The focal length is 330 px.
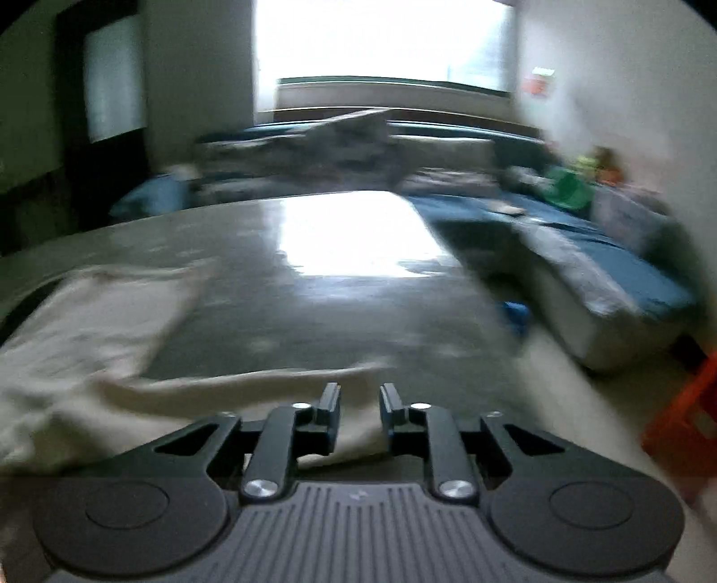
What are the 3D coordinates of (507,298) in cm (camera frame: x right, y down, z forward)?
(70.2, -6.5, 147.3)

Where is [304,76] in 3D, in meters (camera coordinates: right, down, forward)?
(-0.444, -1.856, 2.132)

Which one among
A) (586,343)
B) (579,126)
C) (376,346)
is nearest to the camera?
(376,346)

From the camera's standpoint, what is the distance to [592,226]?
4.480 feet

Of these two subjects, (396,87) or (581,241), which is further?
(396,87)

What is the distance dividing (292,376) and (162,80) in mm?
2244

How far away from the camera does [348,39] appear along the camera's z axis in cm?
197.1

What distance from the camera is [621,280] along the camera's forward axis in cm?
96.2

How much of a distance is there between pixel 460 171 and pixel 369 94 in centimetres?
108.8

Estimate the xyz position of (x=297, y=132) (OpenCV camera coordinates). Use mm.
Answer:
(-349, -997, 1637)

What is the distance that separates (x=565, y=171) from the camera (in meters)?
1.521

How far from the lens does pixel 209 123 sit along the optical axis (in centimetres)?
166.1

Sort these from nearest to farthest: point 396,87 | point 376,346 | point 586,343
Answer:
1. point 376,346
2. point 586,343
3. point 396,87

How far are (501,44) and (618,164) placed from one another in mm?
1611

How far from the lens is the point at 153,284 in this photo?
0.364 metres

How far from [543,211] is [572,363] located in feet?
2.620

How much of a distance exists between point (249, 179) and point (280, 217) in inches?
51.70

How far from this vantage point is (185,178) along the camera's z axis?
1.506 metres

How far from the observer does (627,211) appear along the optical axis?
1.132m

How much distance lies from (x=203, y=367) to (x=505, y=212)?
1.583 meters

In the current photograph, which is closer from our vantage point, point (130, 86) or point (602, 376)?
point (602, 376)

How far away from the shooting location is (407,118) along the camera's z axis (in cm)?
200.6

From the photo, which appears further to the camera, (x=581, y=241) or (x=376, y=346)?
(x=581, y=241)
